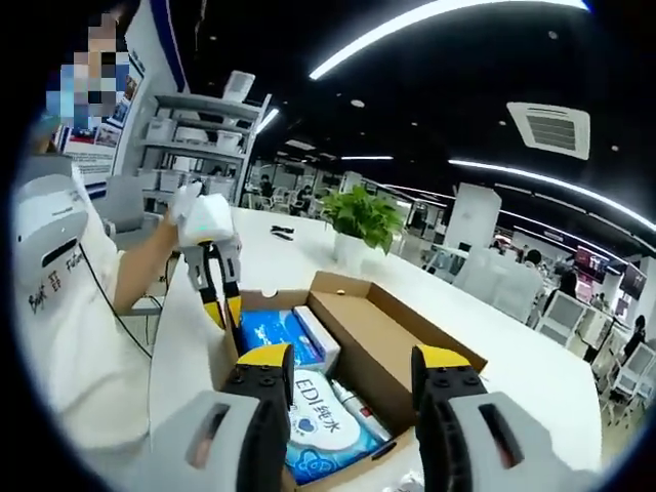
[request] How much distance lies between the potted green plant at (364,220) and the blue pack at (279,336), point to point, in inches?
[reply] about 24.5 inches
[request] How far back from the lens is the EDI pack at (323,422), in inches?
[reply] about 6.2 inches
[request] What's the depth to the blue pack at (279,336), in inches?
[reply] about 11.0 inches
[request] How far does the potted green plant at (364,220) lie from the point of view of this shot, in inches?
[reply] about 32.7 inches
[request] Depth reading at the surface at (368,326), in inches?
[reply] about 13.3 inches
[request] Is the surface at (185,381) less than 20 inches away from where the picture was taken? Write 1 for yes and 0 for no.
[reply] 1
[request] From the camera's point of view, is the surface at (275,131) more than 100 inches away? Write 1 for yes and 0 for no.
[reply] 1
